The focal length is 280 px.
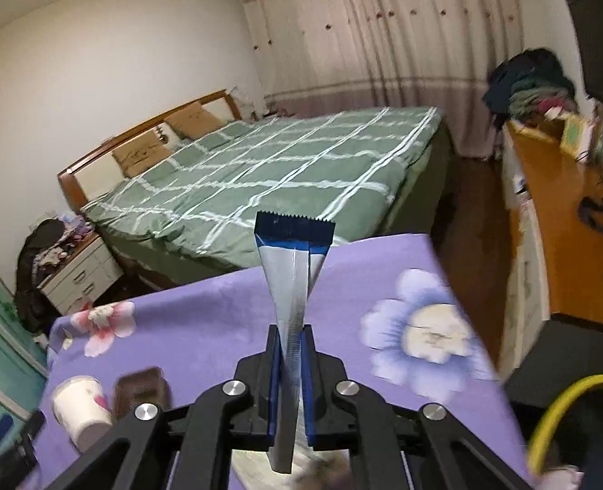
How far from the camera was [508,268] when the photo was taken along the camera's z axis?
1183 mm

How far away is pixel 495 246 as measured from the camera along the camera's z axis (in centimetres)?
133.5

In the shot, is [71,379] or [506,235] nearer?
[71,379]

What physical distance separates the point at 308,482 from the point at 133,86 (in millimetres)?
2769

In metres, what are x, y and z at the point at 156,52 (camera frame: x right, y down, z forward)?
(-1.330, -1.865, 1.922)

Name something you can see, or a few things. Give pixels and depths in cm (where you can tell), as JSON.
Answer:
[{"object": "wooden desk", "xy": [564, 222]}, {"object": "yellow-rimmed bin", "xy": [587, 450]}, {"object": "tray", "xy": [141, 389], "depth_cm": 22.7}, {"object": "carton", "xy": [291, 482], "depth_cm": 13.6}, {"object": "cup", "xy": [79, 407], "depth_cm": 18.3}]

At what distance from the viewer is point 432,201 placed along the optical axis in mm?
1230

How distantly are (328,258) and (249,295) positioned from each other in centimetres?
10.4

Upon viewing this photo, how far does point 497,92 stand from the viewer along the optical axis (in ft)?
4.722

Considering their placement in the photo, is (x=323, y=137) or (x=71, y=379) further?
(x=323, y=137)

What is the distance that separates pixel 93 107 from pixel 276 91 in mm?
2081

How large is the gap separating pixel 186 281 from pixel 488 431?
1.079m

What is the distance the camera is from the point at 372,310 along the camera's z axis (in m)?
0.272

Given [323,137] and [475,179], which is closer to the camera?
[323,137]

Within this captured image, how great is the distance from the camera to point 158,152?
6.533 feet

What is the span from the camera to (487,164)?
2.137 meters

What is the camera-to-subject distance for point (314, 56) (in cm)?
252.6

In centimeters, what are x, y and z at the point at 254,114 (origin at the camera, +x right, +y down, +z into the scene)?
(-54.4, -155.7, 305.3)
